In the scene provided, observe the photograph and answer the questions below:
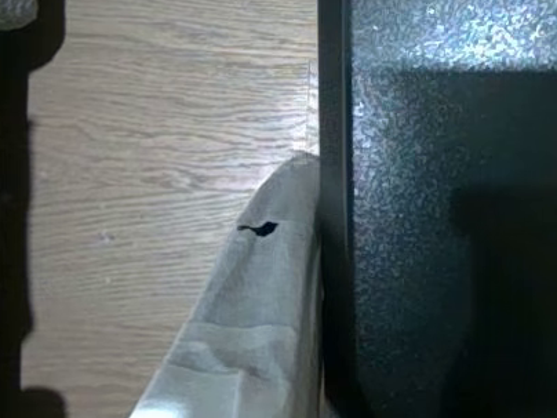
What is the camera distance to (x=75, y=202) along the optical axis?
888 millimetres

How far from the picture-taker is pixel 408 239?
0.088 metres

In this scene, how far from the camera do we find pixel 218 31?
0.872 m

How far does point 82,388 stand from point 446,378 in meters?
0.847

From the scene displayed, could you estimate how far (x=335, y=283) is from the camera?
92 millimetres

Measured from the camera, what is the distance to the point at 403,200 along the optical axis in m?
0.088

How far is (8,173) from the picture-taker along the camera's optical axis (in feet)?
2.913

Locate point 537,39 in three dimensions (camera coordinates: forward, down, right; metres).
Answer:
(0.086, -0.017, 0.026)

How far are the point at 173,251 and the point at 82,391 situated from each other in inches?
6.41

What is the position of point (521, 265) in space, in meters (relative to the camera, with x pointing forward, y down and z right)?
(0.087, 0.006, 0.024)

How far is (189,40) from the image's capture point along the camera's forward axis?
87.4 centimetres

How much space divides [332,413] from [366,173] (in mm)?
25

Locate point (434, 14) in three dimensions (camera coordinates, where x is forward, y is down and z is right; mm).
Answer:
(88, -19, 16)

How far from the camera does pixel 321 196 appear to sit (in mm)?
95

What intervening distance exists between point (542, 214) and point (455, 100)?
0.047 feet

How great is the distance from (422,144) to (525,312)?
0.064ft

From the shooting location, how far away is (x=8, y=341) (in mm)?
897
